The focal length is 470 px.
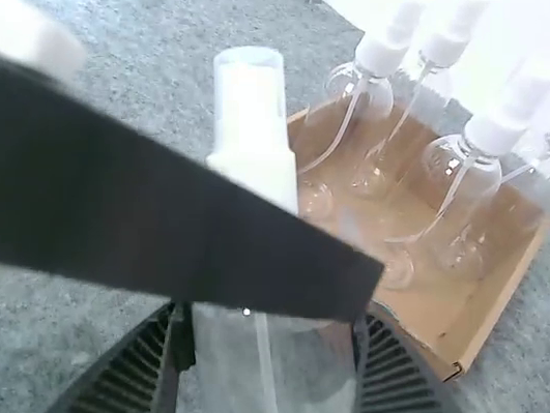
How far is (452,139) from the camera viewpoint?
252 mm

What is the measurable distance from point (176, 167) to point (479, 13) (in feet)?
0.756

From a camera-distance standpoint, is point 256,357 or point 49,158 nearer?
point 49,158

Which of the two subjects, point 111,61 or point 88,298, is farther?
point 111,61

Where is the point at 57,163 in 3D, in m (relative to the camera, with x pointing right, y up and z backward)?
(-0.029, 0.006, -0.063)

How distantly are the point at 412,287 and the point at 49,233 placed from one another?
0.271 m

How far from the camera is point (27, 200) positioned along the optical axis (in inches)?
2.42

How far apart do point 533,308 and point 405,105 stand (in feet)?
0.535

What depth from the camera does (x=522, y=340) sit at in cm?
29.8

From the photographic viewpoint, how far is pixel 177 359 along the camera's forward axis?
0.371ft

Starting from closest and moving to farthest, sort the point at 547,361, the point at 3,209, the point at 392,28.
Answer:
the point at 3,209 < the point at 392,28 < the point at 547,361

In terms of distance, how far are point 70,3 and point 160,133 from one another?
157mm

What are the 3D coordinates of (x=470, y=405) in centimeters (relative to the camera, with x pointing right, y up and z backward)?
(10.7, -10.9, -25.6)

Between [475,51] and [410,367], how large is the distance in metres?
0.406

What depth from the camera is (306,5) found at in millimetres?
507

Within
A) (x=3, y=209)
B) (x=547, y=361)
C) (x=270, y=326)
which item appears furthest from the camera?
(x=547, y=361)

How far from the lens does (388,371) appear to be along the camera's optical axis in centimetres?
9.9

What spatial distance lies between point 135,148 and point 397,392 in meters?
0.067

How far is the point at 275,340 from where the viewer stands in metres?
0.114

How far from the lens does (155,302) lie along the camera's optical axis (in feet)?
0.789

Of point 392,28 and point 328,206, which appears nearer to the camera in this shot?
point 392,28

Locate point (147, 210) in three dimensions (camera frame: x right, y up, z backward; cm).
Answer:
(-2.0, -0.1, -7.3)

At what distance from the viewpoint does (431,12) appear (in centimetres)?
44.7
